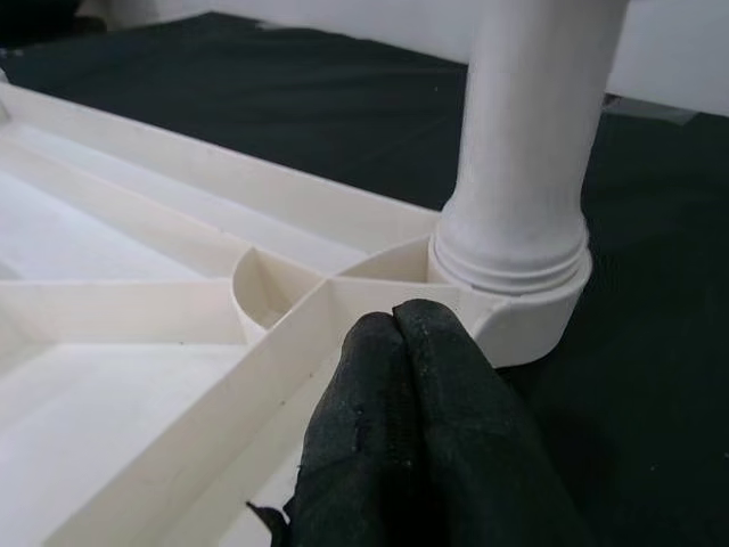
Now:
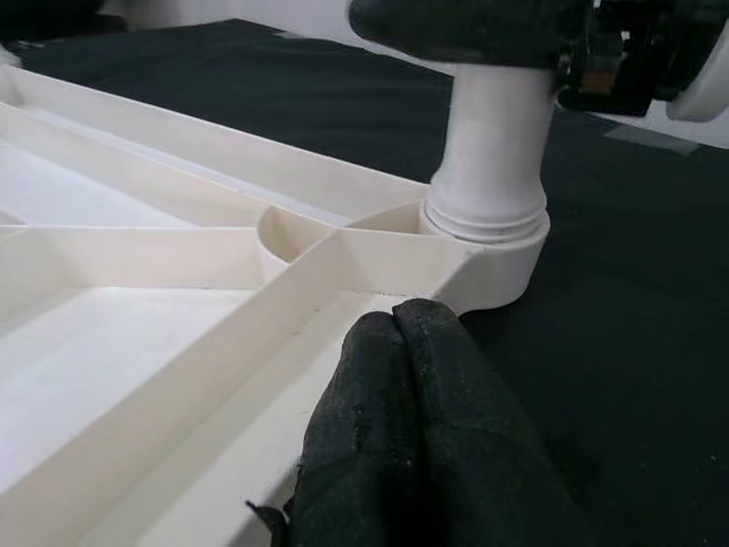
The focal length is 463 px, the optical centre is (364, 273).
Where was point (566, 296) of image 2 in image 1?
[605, 341]
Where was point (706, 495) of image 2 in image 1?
out of view
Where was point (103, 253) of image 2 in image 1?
[59, 310]
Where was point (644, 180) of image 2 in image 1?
[683, 183]
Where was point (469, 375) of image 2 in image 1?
on the gripper
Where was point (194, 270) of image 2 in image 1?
[165, 327]
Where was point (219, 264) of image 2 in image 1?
[193, 320]
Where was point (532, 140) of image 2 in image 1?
[568, 169]
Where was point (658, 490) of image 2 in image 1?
out of view
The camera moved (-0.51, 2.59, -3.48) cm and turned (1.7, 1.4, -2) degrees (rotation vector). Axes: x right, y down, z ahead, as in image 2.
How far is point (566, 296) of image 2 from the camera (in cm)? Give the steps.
Match in image 1: (605, 341)
Lens distortion: small
Without the rotation = (605, 341) rotated by (-1.7, -1.4, 2) degrees = (589, 362)
Shift in y = 362 − 296 = 66 px
Pixels from centre = 362 − 273 = 89 px
Depth = (focal length × move down − pixels from centre × move ahead) / shift = (463 × 2.59 − 89 × (-3.48)) / 66 = (1199.17 − (-309.72)) / 66 = 1508.89 / 66 = 22.9 cm
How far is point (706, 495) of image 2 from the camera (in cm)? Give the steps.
Match in image 1: out of view, so can't triangulate
Estimated depth ≈ 15.3 cm
